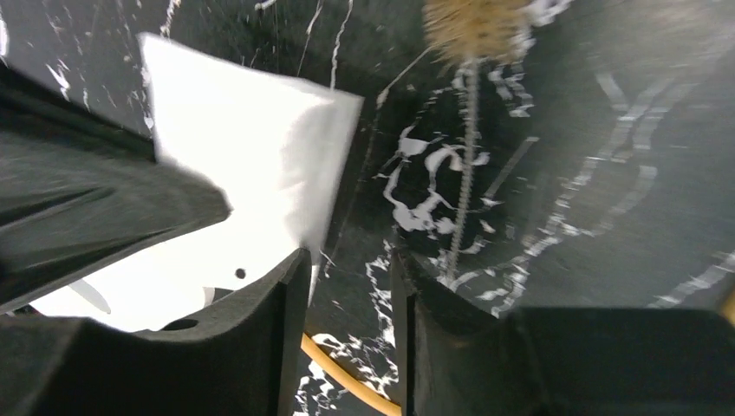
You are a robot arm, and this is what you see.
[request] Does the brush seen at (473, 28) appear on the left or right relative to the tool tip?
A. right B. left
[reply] A.
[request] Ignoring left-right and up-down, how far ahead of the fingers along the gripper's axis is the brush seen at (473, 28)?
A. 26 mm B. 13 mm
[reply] A.
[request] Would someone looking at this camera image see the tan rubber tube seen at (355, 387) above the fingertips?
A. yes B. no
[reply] B.
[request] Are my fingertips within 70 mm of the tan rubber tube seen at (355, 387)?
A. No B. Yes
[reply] A.
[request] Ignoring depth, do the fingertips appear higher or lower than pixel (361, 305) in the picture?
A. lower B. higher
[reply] B.
